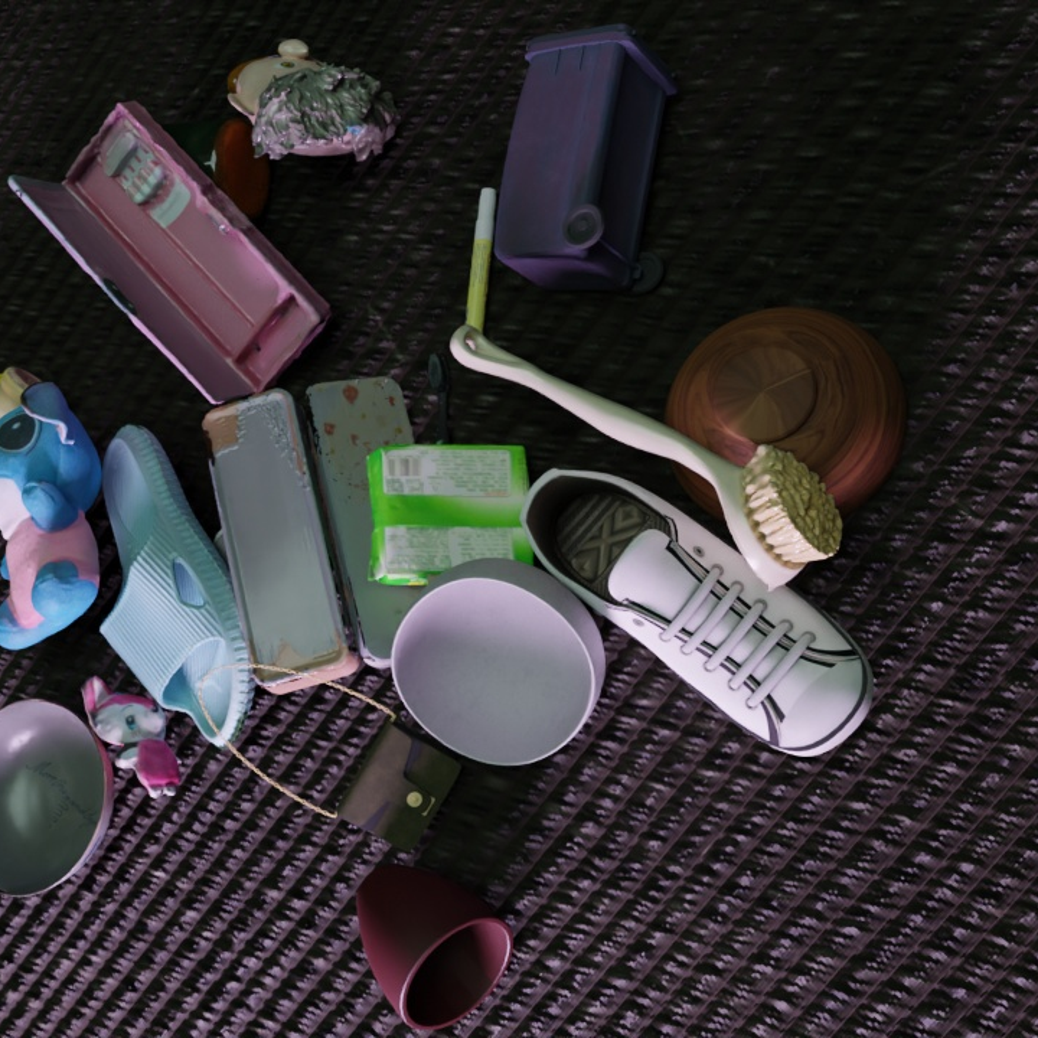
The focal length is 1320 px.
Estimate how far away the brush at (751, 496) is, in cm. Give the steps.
Opposite edges: (464, 326), (801, 570)
Physical span across the view ≈ 25.3 cm
Apparent span = √((801 − 464)² + (570 − 326)²) = 416 px
Distance = focal length × physical span ÷ apparent span = 1320 × 25.3 ÷ 416 = 80.3 cm
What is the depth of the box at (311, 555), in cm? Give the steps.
Opposite edges: (311, 387), (311, 685)
Physical span across the view ≈ 21.0 cm
Apparent span = 685 − 387 = 298 px
Distance = focal length × physical span ÷ apparent span = 1320 × 21.0 ÷ 298 = 93.0 cm
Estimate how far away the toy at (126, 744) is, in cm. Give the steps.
Opposite edges: (96, 676), (172, 794)
Physical span across the view ≈ 10.5 cm
Apparent span = √((172 − 96)² + (794 − 676)²) = 140 px
Distance = focal length × physical span ÷ apparent span = 1320 × 10.5 ÷ 140 = 99.0 cm
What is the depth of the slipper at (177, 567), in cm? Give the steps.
Opposite edges: (136, 426), (218, 745)
Physical span across the view ≈ 24.8 cm
Apparent span = √((218 − 136)² + (745 − 426)²) = 329 px
Distance = focal length × physical span ÷ apparent span = 1320 × 24.8 ÷ 329 = 99.5 cm
